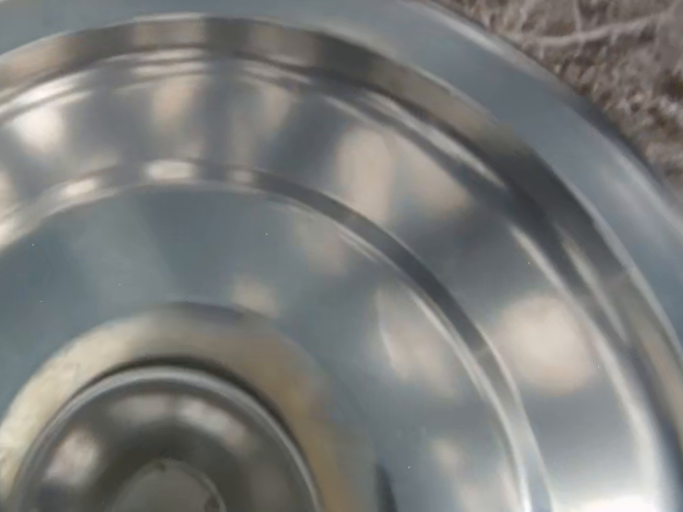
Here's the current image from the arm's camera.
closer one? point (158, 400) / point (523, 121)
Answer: point (158, 400)
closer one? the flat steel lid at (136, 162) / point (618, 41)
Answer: flat steel lid at (136, 162)
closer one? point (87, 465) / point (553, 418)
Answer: point (87, 465)
